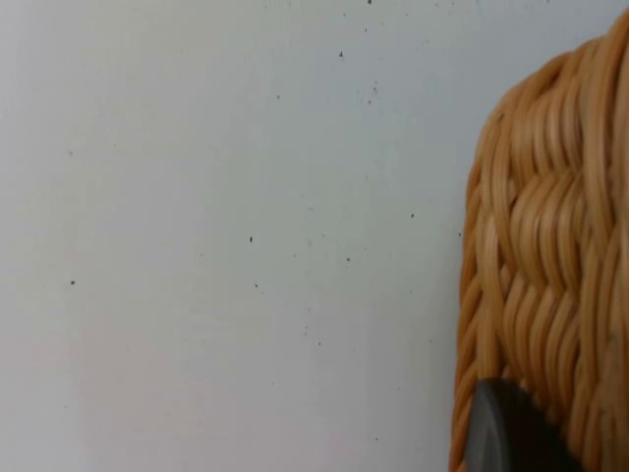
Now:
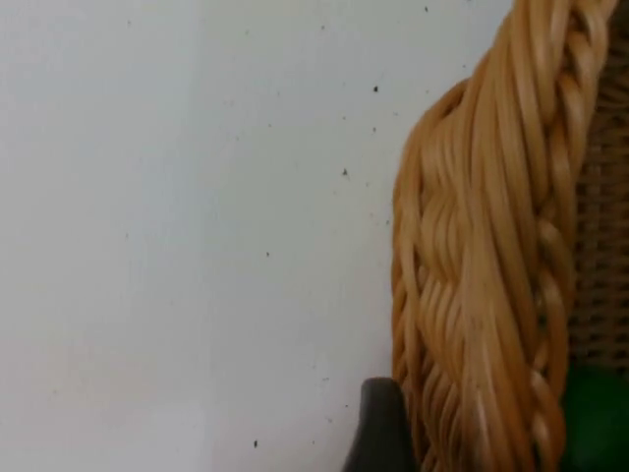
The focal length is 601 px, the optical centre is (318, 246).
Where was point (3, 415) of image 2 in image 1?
[62, 161]
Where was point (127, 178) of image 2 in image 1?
[175, 16]
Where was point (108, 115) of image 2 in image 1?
out of view
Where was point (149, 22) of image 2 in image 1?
out of view
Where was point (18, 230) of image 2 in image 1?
[95, 30]
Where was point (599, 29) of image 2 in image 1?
out of view
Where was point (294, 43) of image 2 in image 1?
out of view
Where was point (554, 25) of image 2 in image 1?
out of view
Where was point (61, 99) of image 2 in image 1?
out of view
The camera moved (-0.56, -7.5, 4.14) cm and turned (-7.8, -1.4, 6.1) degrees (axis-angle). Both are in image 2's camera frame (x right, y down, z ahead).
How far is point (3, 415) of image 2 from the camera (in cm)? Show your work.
In image 1: (62, 161)
Lens distortion: small
Without the rotation = (62, 161) rotated by (7.8, 1.4, -6.1) degrees = (61, 105)
Shift in y = 105 - 415 = -310 px
Pixels from centre = 105 - 246 = -141 px
Depth = (focal length * move down - pixels from centre * move ahead) / shift = (601 * (-7.5) - (-141) * 4.14) / (-310) = (-4507.5 - (-583.74)) / (-310) = -3923.76 / (-310) = 12.7 cm
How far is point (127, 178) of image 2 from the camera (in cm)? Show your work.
In image 1: (175, 16)
Lens distortion: small
Without the rotation = (175, 16) rotated by (7.8, 1.4, -6.1) degrees = (153, -64)
Shift in y = -64 - 178 = -242 px
Pixels from centre = -64 - 246 = -310 px
Depth = (focal length * move down - pixels from centre * move ahead) / shift = (601 * (-7.5) - (-310) * 4.14) / (-242) = (-4507.5 - (-1283.4)) / (-242) = -3224.1 / (-242) = 13.3 cm
